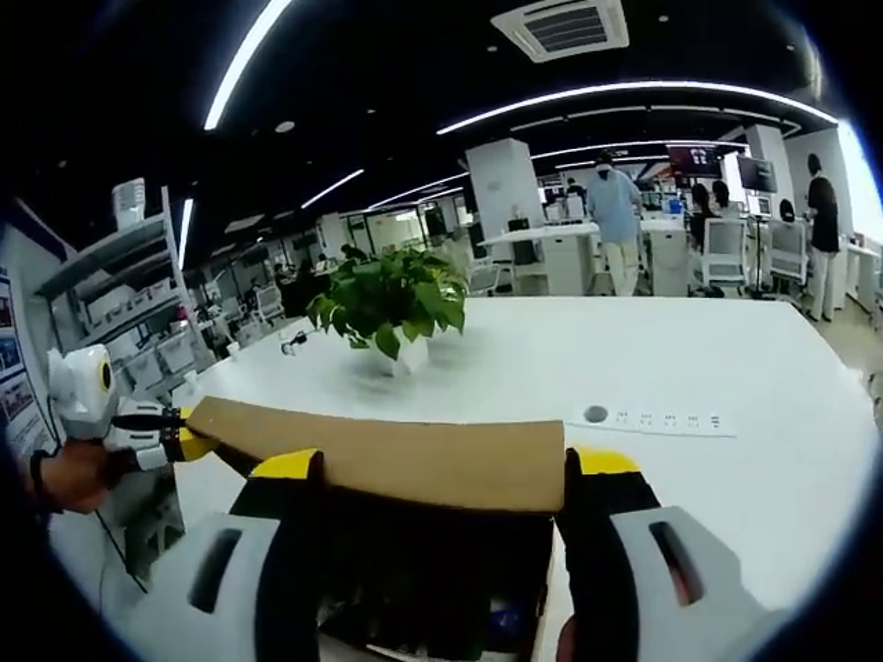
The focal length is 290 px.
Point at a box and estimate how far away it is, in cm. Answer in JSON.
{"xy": [443, 506], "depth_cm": 8.6}
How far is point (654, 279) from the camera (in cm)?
223.4
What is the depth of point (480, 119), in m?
3.356
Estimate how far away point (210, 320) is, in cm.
420.9
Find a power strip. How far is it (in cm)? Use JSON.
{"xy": [669, 424], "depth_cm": 31.9}
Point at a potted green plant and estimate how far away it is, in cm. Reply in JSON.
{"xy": [388, 302], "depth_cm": 58.2}
